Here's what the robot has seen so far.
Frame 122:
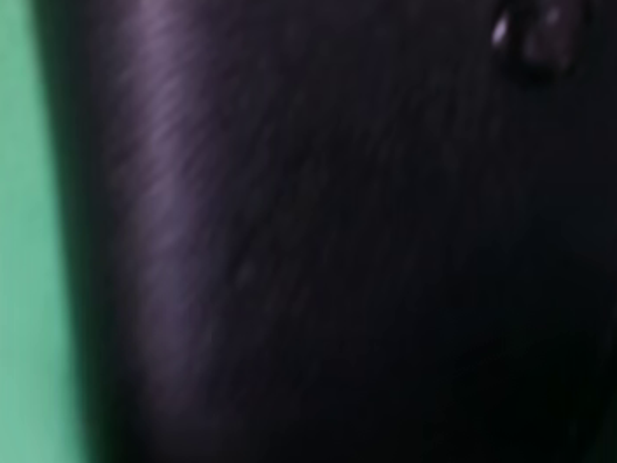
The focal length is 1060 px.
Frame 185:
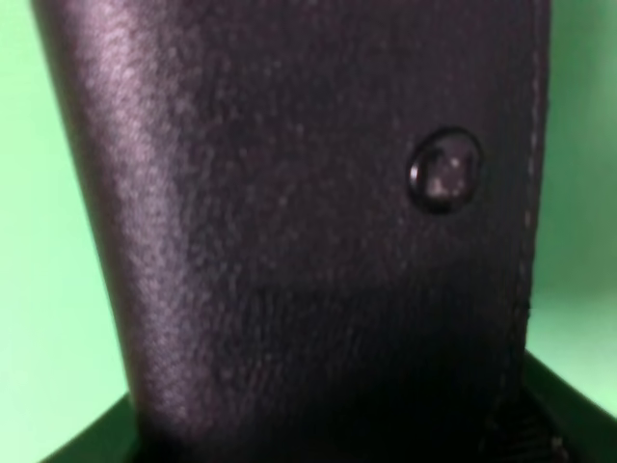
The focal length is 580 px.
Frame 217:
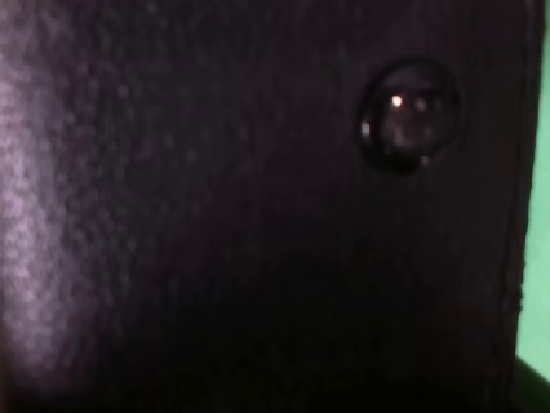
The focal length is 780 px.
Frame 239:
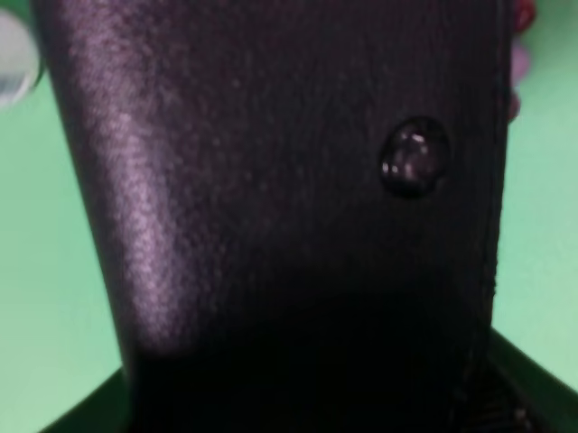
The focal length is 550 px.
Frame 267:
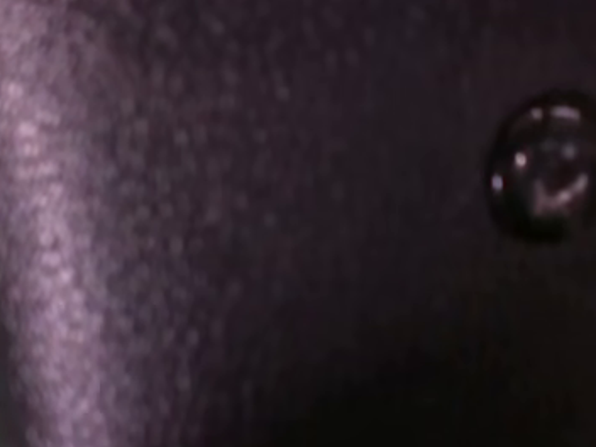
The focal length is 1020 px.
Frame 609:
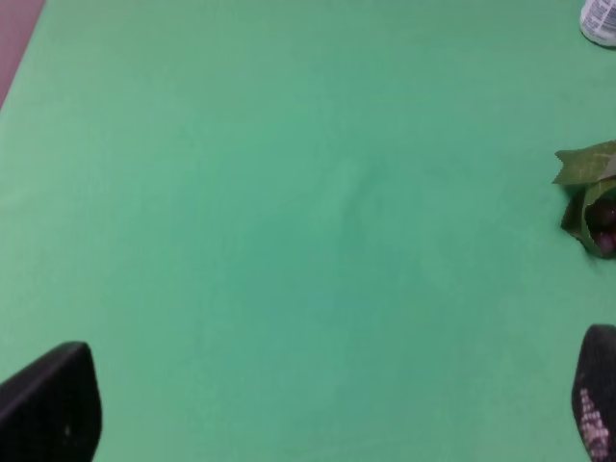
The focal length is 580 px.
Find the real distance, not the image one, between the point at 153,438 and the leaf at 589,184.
About 311 millimetres
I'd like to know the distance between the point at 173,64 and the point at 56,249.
About 186 millimetres
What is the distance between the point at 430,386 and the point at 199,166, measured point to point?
About 225 millimetres
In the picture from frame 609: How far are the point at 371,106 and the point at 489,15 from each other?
About 156 millimetres
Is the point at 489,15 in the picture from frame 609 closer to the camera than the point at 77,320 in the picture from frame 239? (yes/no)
No
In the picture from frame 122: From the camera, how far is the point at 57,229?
About 144 millimetres
